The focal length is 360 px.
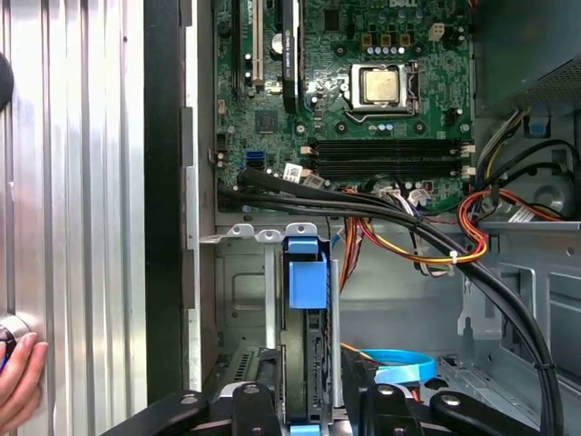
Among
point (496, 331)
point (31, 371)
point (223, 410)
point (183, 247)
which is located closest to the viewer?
point (223, 410)

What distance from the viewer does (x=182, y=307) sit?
0.188 m

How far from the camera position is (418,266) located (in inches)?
11.95

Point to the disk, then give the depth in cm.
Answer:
[303, 359], 20.7 cm

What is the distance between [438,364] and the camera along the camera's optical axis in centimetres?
34.5

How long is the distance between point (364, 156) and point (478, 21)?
6.80 inches

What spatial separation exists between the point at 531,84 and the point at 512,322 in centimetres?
17.9

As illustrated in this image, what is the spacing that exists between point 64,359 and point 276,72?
35.6cm

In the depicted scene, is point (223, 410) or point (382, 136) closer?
point (223, 410)

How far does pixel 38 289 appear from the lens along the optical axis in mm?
361

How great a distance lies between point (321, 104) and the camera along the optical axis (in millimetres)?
344

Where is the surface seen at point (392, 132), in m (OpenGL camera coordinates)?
(0.098, 0.087, -0.343)

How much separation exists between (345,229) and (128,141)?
237 mm

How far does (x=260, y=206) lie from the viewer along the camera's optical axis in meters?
0.284

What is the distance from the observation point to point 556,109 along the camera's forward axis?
33.3 centimetres

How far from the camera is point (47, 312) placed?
1.184 feet

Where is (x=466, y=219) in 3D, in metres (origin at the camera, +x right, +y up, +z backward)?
(0.152, 0.003, -0.310)

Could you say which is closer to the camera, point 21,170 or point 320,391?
point 320,391

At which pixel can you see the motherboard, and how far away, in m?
[362,54], 0.344 m
